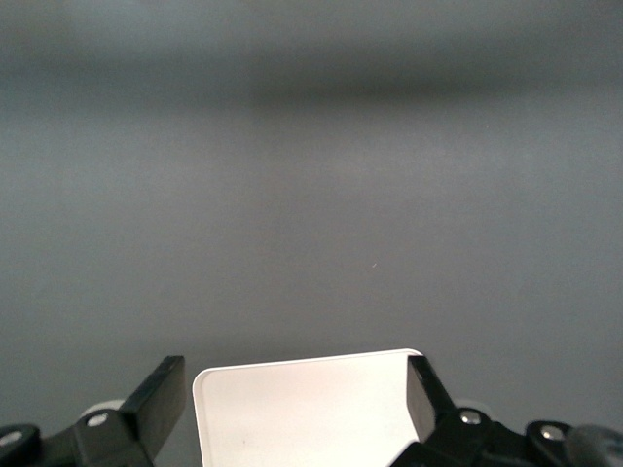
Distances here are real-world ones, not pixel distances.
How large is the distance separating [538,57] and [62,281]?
844mm

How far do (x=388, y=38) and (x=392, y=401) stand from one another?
22.53 inches

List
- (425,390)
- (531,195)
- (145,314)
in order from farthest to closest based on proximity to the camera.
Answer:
1. (145,314)
2. (531,195)
3. (425,390)

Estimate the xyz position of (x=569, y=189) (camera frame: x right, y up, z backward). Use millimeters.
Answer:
(391, 69, -572)

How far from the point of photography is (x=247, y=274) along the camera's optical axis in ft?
1.98

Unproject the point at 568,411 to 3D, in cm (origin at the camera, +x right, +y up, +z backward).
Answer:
(39.2, -27.4, -57.5)

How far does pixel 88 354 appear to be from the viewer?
62.0 cm

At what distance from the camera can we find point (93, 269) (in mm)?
618

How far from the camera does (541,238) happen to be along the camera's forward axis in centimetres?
57.5

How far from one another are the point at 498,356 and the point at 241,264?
1.408ft

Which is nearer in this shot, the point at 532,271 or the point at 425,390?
the point at 425,390

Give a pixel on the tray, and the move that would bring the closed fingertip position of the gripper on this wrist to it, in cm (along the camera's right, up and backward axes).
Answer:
(293, 363), offset (-2.6, -15.4, -44.5)

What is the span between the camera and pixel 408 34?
583 millimetres

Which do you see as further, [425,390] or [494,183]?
[494,183]

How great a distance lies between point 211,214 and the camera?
0.60 m

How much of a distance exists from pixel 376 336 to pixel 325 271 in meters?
0.13

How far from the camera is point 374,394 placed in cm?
59.2

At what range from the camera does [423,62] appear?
0.58 m
